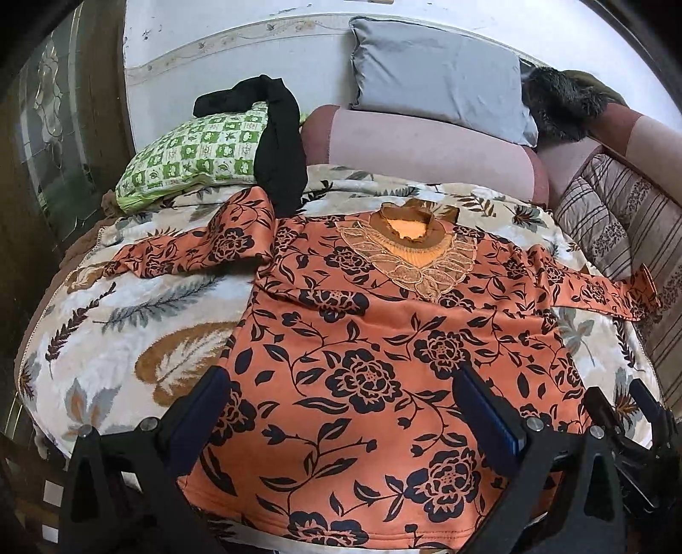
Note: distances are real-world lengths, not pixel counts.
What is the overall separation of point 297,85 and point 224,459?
1.016 metres

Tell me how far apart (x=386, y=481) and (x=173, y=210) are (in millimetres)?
655

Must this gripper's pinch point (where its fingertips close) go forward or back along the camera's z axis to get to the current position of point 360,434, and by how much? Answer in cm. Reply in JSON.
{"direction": "forward", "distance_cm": 7.5}

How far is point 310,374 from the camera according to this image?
0.251 m

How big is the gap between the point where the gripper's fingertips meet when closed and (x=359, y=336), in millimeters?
158

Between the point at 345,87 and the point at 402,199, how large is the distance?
0.540 m

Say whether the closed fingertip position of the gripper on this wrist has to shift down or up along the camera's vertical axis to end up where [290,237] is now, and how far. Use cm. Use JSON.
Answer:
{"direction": "up", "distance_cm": 12.5}

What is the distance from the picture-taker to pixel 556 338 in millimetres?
293

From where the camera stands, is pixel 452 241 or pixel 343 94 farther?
pixel 343 94

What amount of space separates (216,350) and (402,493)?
24.6cm

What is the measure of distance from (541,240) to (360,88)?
66.3 cm

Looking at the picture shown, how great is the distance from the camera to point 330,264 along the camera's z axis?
382mm

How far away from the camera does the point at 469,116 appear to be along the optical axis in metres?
0.593

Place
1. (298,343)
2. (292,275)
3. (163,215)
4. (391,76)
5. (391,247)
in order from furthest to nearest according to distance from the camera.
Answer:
(391,76) → (163,215) → (391,247) → (292,275) → (298,343)

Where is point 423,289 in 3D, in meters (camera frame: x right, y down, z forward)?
(0.120, -0.005, 0.361)

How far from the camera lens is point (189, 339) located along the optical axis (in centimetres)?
28.1

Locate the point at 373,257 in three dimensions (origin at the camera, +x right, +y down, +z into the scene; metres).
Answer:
(0.052, -0.056, 0.404)

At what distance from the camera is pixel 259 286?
0.339m

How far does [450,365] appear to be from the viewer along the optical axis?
26.5cm

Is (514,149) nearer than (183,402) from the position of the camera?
No

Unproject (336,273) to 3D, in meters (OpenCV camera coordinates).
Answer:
(-0.004, -0.027, 0.368)

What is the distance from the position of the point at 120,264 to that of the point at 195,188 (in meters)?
0.283

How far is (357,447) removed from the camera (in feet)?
0.649

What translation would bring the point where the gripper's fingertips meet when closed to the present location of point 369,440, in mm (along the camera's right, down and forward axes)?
(26, 94, 71)

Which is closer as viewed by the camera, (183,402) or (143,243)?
(183,402)

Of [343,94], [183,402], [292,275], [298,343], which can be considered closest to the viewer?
[183,402]

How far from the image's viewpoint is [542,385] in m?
0.235
